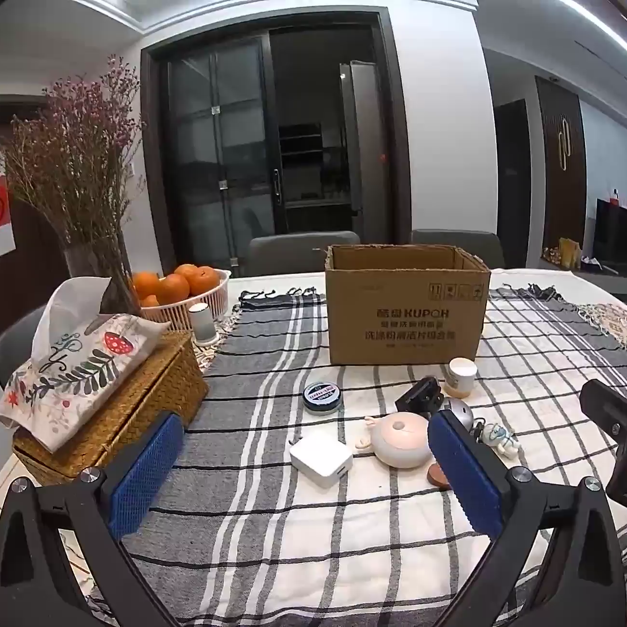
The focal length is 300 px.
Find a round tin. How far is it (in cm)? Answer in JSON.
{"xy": [322, 398], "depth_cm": 35.8}
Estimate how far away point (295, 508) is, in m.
0.242
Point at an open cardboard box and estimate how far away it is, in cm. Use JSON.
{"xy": [405, 314], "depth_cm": 38.5}
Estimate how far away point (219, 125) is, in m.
1.431
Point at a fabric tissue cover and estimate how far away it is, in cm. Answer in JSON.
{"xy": [82, 372], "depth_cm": 23.4}
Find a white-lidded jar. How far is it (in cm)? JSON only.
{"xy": [461, 377], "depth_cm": 33.5}
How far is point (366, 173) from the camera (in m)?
1.646
